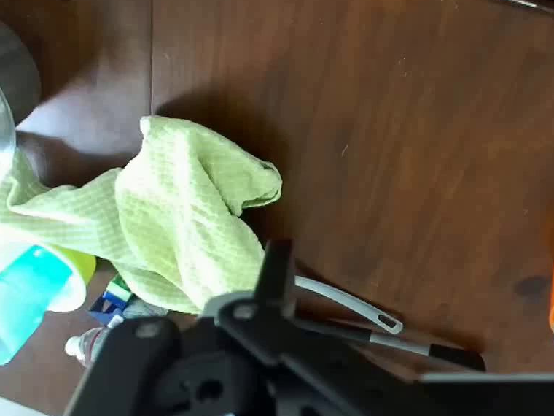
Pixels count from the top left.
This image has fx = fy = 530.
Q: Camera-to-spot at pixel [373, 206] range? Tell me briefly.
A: It's about 59.6 cm away.
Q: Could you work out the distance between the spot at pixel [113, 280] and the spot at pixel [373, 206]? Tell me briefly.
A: 40.8 cm
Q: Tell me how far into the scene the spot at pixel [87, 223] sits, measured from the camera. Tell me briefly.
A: It's 70.1 cm away.
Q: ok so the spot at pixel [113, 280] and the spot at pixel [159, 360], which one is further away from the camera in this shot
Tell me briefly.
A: The spot at pixel [113, 280] is the farther one.
